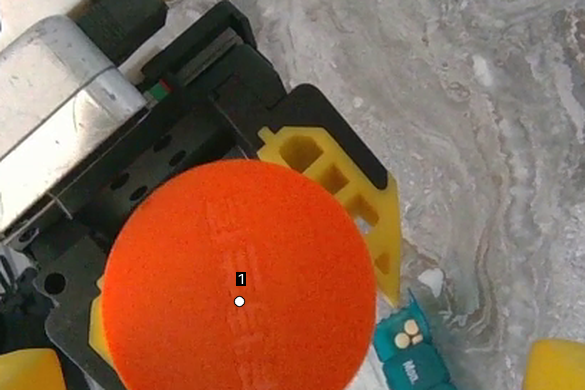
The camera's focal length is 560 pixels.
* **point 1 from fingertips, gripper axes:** left: 0.9 centimetres; up: 0.8 centimetres; forward: 0.8 centimetres
